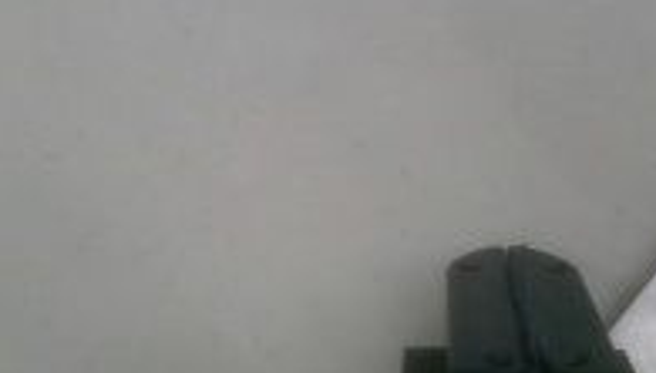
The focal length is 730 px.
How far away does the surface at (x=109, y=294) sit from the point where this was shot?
It's roughly 115 millimeters from the lens.

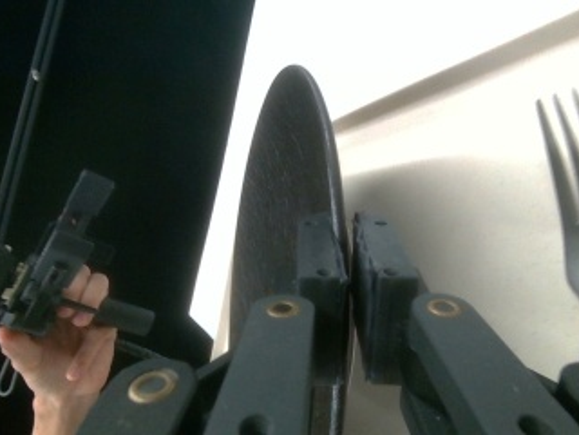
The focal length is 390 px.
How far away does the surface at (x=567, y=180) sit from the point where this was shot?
It's roughly 128 millimeters from the lens.

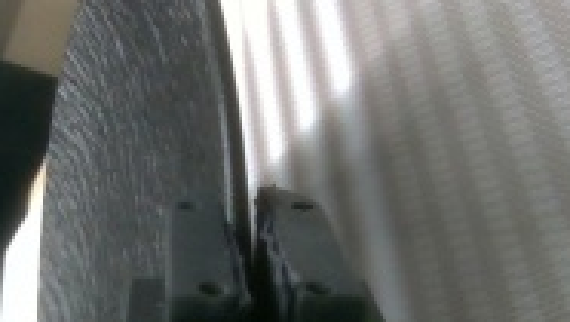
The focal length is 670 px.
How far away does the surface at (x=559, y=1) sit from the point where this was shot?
It's roughly 178 millimeters from the lens.

